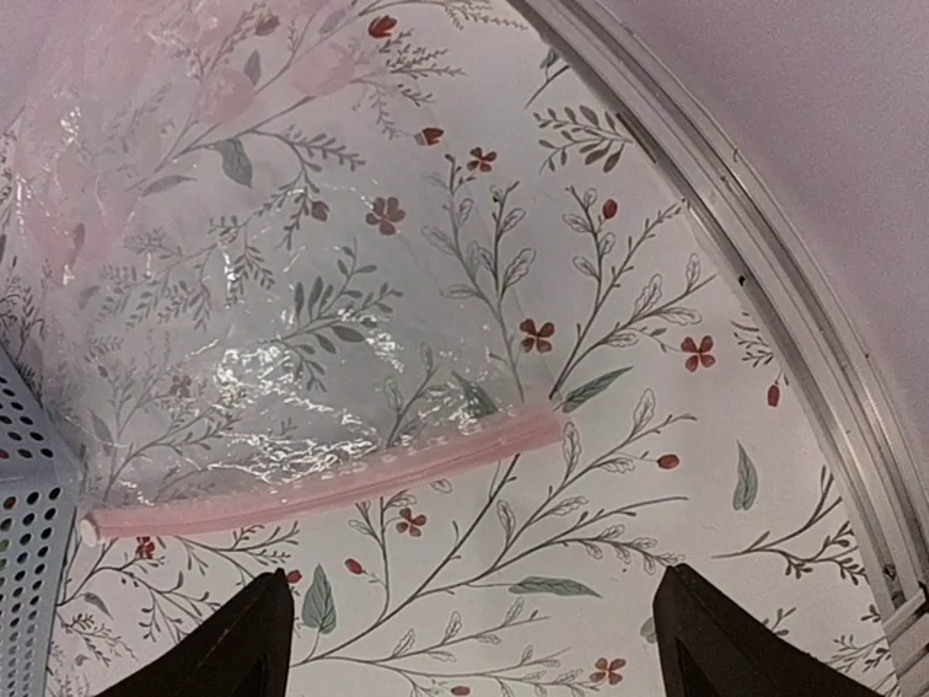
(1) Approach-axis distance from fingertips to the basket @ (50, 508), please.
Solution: Approx. 0.075m
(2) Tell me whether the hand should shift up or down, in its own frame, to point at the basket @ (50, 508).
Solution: Down
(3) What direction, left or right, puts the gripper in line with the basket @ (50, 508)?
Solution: Left
